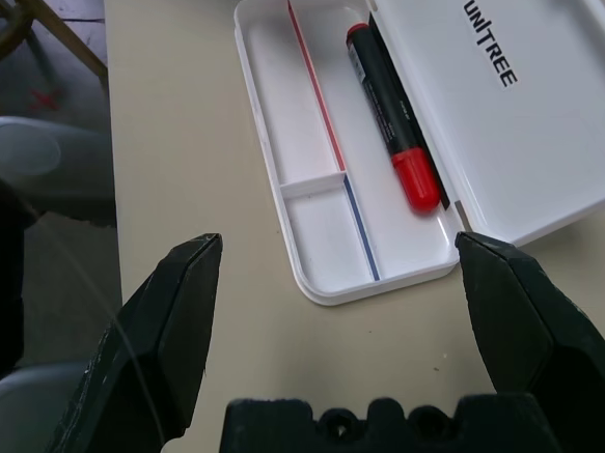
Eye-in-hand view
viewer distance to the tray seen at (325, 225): 21.6 centimeters
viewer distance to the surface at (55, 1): 127.4 centimeters
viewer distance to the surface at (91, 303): 97.4 centimeters
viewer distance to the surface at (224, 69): 25.8 centimeters
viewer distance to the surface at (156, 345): 7.6 centimeters
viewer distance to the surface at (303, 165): 22.8 centimeters
